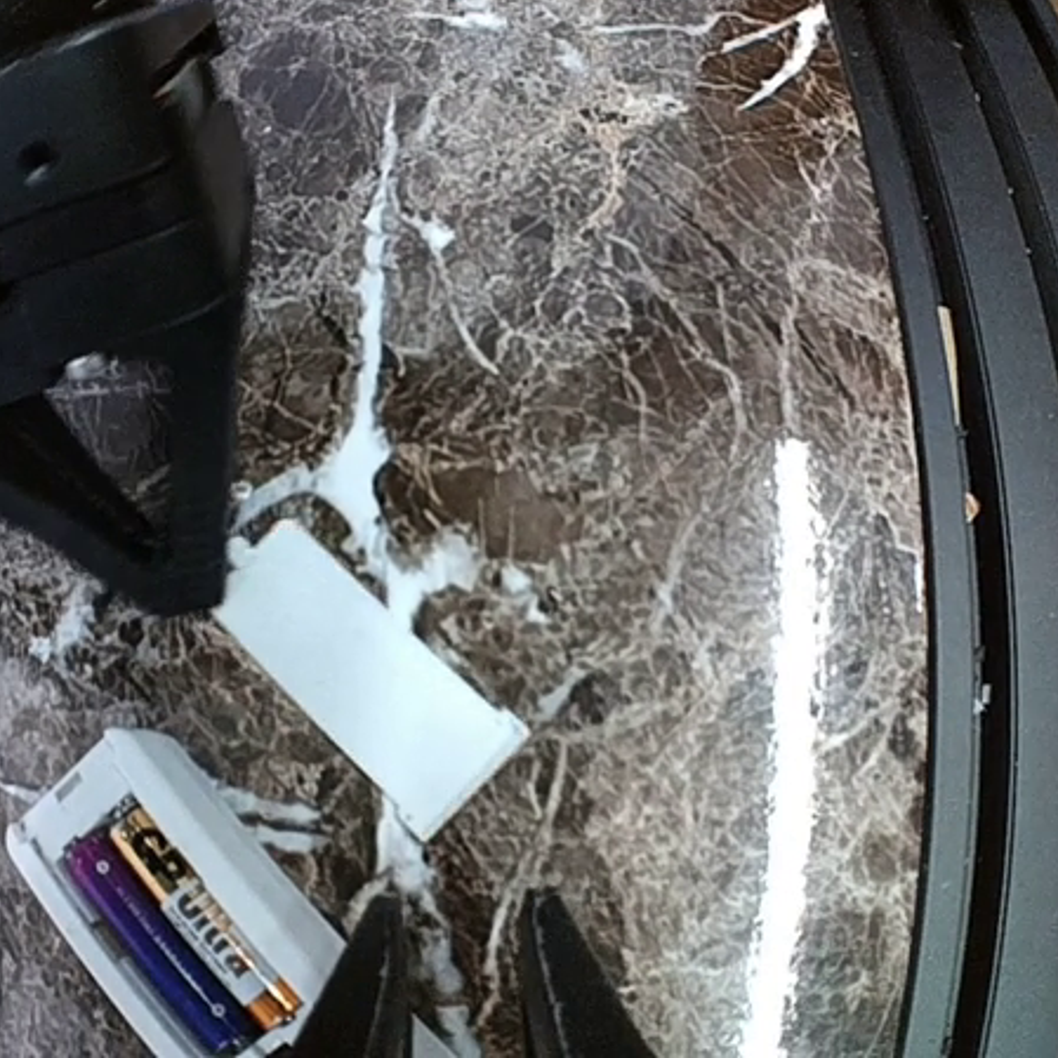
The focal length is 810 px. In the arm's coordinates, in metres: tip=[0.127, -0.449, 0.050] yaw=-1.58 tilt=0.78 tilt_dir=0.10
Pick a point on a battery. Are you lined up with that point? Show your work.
Battery: at (192, 910)
Spot straight below the gripper: (490, 886)
Gap right in the image ≈ -0.046 m
Gap up in the image ≈ -0.004 m
Image right, in the arm's axes = (cos(yaw), sin(yaw)) = (cos(-1.58), sin(-1.58)) = (-0.009, -1.000)
Image up, in the arm's axes = (-sin(yaw), cos(yaw)) = (1.000, -0.009)
Move = gap right × image right + gap up × image up = -0.046 × (-0.009, -1.000) + (-0.004) × (1.000, -0.009) = (-0.004, 0.046) m
Goal = tip + move = (0.127, -0.449) + (-0.004, 0.046) = (0.123, -0.403) m
Length of the move = √((-0.004)² + 0.046²) = 0.046 m
Lined up (within 0.02 m)? 0.046 ≥ 0.02, so no
